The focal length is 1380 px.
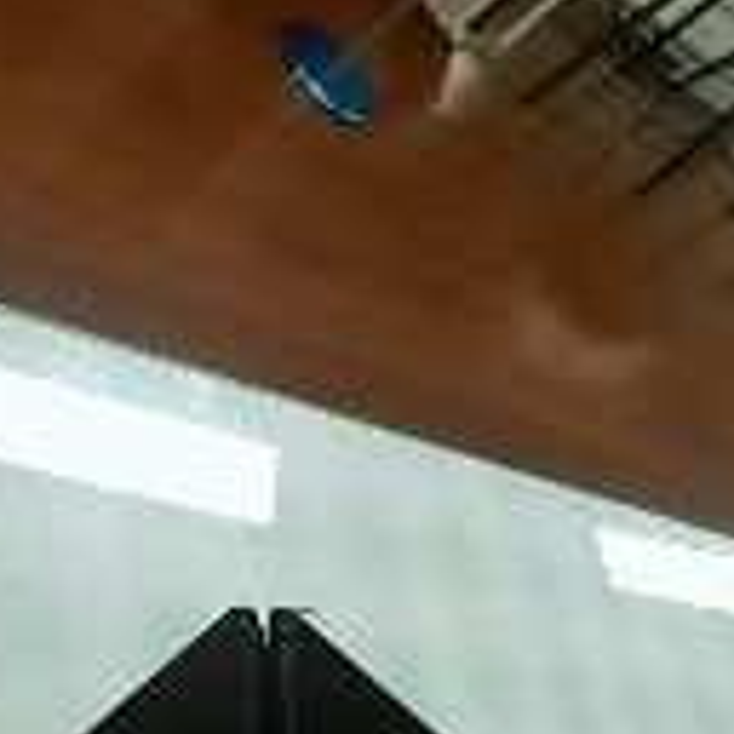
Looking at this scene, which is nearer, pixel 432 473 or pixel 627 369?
pixel 432 473

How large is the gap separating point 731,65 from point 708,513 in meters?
1.568

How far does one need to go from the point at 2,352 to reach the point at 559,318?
251.9cm

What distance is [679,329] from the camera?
3.529 m

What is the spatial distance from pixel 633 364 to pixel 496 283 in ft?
1.598

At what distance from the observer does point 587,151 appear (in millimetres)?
3682

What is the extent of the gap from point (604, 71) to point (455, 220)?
129.1 cm

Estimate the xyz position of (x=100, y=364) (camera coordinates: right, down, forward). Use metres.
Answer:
(-0.131, -0.002, 0.674)

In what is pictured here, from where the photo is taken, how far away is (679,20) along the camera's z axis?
12.551 ft

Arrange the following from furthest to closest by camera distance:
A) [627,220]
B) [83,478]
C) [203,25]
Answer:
[627,220] → [203,25] → [83,478]

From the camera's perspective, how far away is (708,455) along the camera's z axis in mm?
3280

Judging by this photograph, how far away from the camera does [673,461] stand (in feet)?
10.265

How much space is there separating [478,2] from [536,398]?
93.6 cm

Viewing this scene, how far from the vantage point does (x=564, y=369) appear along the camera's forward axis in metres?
2.971

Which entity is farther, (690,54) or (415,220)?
(690,54)

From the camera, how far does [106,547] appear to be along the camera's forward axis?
61.4cm

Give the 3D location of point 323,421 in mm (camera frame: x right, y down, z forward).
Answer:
(-25, 31, 786)

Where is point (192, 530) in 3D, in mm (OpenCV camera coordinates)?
(-85, 79, 661)

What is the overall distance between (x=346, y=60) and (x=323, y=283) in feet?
2.130

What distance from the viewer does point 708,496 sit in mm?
3168

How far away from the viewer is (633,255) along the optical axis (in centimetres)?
356.7

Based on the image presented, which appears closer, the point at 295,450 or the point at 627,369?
the point at 295,450

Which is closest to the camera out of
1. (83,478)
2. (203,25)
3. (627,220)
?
(83,478)
